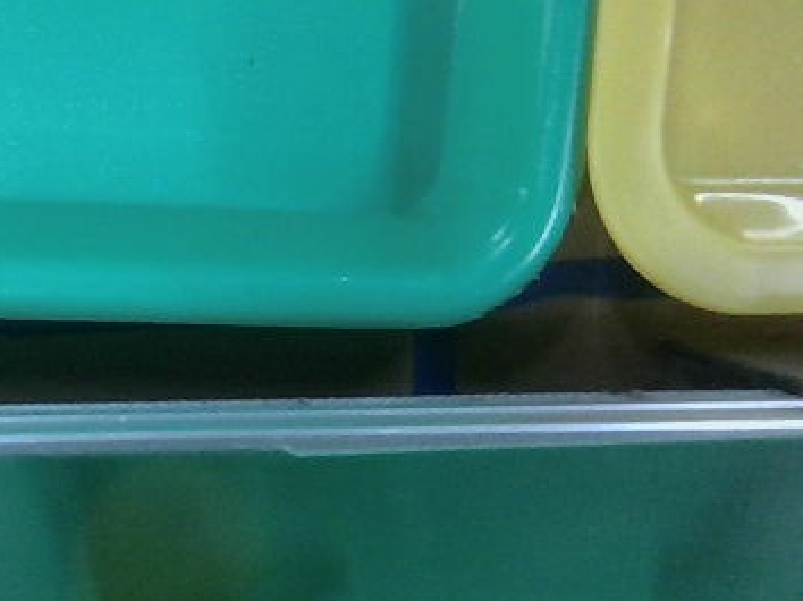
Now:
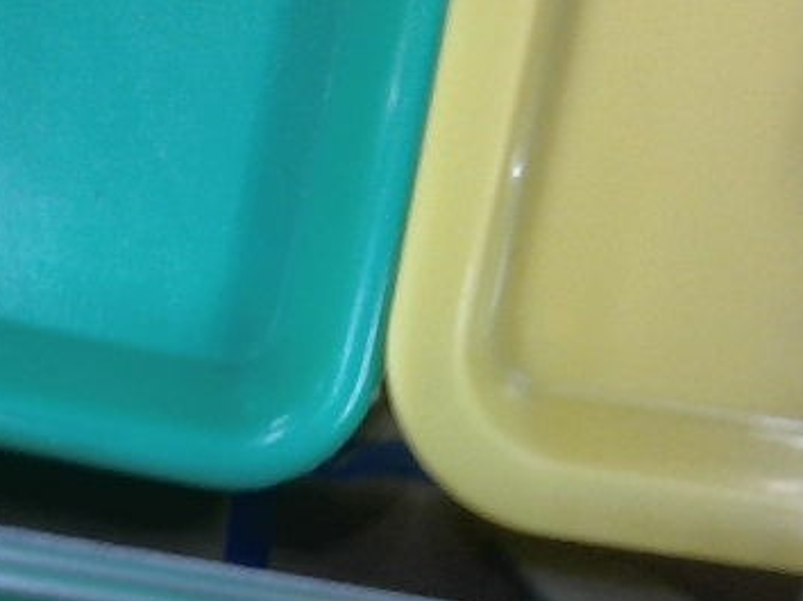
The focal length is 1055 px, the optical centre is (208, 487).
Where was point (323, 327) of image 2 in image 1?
[508, 151]
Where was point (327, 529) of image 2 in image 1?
[508, 360]
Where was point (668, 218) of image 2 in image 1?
out of view
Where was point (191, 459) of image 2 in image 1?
[402, 306]
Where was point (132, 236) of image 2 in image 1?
[287, 97]
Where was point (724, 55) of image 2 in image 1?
out of view
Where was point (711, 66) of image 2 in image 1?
out of view
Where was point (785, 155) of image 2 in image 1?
out of view
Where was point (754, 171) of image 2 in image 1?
out of view
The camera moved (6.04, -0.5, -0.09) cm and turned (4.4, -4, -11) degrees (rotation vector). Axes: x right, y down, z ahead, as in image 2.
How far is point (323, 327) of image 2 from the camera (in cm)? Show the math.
In image 1: (508, 151)
Lens distortion: small
Without the rotation = (508, 151) rotated by (-4.4, 4, 11) degrees = (634, 301)
Disparity in x = 634 - 323 = 311 px
Pixels from centre = 634 - 208 = 426 px
Depth = (focal length * move right - pixels from centre * move ahead) / disparity = (1055 * 6.04 - 426 * (-0.09)) / 311 = (6372.2 - (-38.34)) / 311 = 6410.54 / 311 = 20.6 cm
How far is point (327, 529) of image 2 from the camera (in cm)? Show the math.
In image 1: (508, 360)
Lens distortion: small
Without the rotation = (508, 360) rotated by (-4.4, 4, 11) degrees = (599, 507)
Disparity in x = 599 - 327 = 272 px
Pixels from centre = 599 - 208 = 391 px
Depth = (focal length * move right - pixels from centre * move ahead) / disparity = (1055 * 6.04 - 391 * (-0.09)) / 272 = (6372.2 - (-35.19)) / 272 = 6407.39 / 272 = 23.6 cm
